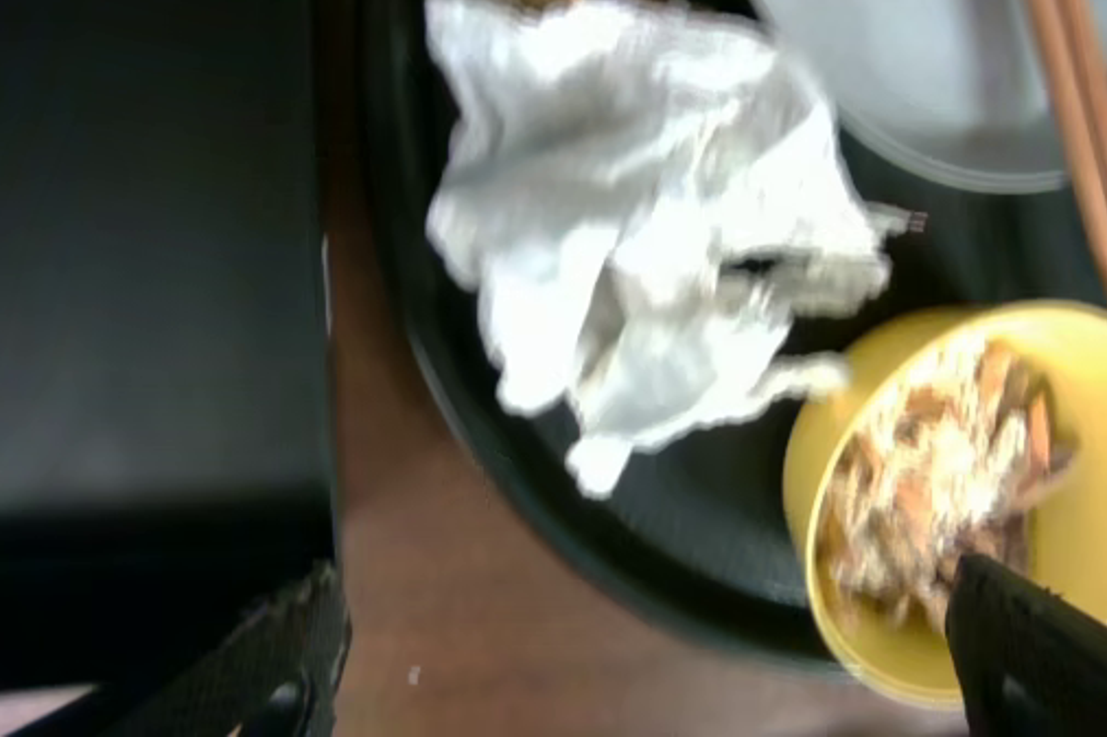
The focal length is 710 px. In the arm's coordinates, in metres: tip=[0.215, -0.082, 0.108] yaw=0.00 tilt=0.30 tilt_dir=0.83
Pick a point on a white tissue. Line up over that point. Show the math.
White tissue: at (644, 171)
Where the gripper would land: (580, 407)
Gap right in the image ~ 0.013 m
Gap up in the image ~ 0.056 m
Image right, in the arm's axes = (cos(yaw), sin(yaw)) = (cos(0.00), sin(0.00)) = (1.000, 0.000)
Image up, in the arm's axes = (-sin(yaw), cos(yaw)) = (0.000, 1.000)
Move = gap right * image right + gap up * image up = 0.013 * (1.000, 0.000) + 0.056 * (0.000, 1.000) = (0.013, 0.056) m
Target = tip + move = (0.215, -0.082) + (0.013, 0.056) = (0.228, -0.026) m
Length of the move = sqrt(0.013**2 + 0.056**2) = 0.057 m
Already lined up (within 0.02 m)? 0.057 >= 0.02, so no
